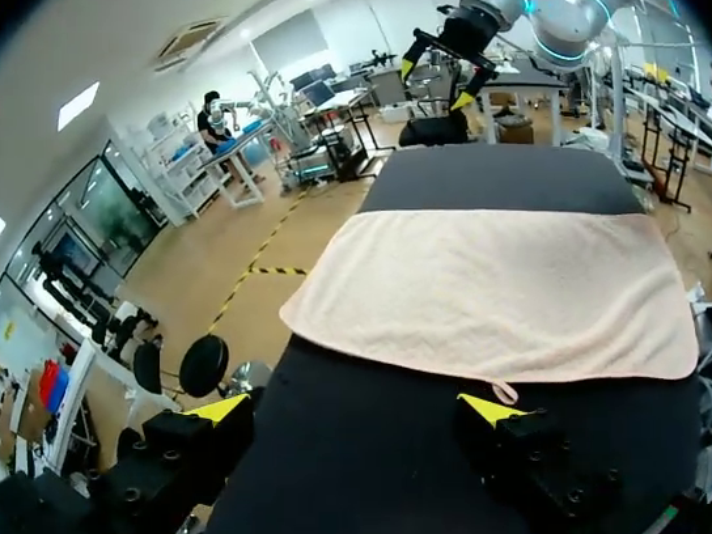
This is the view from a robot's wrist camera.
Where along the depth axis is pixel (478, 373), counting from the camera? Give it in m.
around 0.289 metres
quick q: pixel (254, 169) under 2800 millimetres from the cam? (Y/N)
N
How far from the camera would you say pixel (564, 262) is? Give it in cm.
around 34.7 centimetres
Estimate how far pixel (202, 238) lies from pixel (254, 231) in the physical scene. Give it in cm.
around 93.2 centimetres
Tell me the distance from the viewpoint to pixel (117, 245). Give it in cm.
around 326.1 centimetres
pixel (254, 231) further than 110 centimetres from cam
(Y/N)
Y
